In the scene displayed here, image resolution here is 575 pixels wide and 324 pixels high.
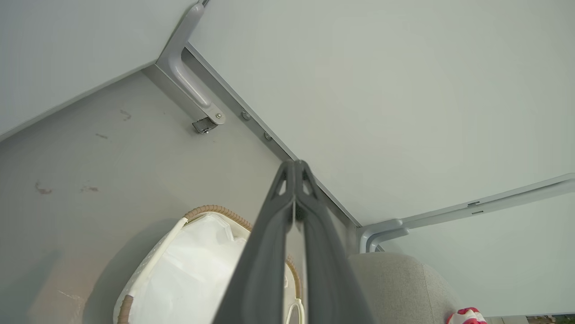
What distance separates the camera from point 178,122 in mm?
573

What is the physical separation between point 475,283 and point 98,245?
56.76 inches

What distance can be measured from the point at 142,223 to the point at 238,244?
194 millimetres

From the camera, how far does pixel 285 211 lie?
78 mm

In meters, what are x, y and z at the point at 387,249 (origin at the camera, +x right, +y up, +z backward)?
(0.455, -0.434, -0.991)

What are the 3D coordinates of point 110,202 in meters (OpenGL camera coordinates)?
(-0.332, -0.091, -0.401)

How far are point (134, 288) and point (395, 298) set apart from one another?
1.781 feet

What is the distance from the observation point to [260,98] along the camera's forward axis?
656 millimetres

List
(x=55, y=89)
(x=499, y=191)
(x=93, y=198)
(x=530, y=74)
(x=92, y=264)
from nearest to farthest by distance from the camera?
(x=55, y=89) < (x=92, y=264) < (x=93, y=198) < (x=530, y=74) < (x=499, y=191)

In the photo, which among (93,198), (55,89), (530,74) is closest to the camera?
(55,89)

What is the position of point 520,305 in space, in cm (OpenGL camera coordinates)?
(118.9, -77.3, -102.7)

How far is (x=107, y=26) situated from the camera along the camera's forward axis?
28.0 cm

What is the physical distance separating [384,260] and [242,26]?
0.72 metres

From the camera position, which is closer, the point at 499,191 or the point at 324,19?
the point at 324,19

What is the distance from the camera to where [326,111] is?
630 mm

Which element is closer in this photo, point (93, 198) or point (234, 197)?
point (93, 198)

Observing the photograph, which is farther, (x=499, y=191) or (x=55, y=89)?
(x=499, y=191)

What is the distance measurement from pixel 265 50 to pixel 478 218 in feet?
2.94

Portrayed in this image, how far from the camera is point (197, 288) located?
1.289 ft

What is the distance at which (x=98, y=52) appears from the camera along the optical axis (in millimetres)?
307

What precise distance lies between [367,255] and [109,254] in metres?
0.64

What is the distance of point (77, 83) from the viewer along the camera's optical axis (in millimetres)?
324

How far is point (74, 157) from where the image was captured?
0.39 metres
